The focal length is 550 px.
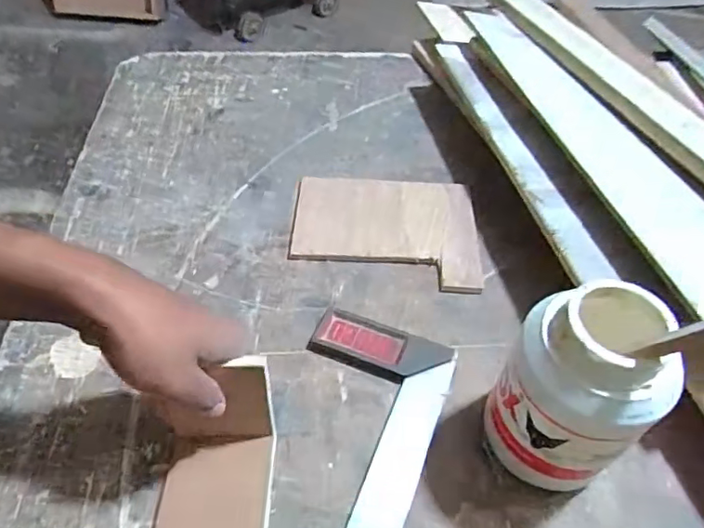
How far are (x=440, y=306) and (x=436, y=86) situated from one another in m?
0.340

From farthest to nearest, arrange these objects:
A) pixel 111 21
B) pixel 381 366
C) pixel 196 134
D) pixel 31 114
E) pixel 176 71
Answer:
1. pixel 111 21
2. pixel 31 114
3. pixel 176 71
4. pixel 196 134
5. pixel 381 366

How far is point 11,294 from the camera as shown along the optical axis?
0.311 meters

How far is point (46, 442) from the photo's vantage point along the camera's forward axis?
427mm

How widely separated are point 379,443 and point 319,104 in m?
0.469

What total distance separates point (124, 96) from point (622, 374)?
0.674 metres

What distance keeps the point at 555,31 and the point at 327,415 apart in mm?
540

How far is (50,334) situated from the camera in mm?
488

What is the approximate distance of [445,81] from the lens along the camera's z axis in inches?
27.26

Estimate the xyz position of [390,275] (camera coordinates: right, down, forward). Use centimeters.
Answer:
(3.8, 1.2, 54.1)

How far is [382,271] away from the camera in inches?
21.38

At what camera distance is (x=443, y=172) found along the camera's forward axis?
0.654 m

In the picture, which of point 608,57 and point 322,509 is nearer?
point 322,509

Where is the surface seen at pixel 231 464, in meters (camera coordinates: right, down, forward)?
(-0.090, 0.150, 0.410)

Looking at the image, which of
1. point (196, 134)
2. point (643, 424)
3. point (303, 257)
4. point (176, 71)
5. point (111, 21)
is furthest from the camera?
point (111, 21)

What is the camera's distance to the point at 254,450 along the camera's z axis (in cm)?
41.4

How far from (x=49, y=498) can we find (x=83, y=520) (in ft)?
0.104

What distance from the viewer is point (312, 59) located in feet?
2.587

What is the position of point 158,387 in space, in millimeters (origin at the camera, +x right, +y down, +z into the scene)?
(-116, 74, 327)

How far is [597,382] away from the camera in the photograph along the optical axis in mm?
310

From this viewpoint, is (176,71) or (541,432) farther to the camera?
(176,71)

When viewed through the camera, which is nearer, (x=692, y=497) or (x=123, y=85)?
(x=692, y=497)

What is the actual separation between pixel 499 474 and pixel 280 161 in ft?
1.367
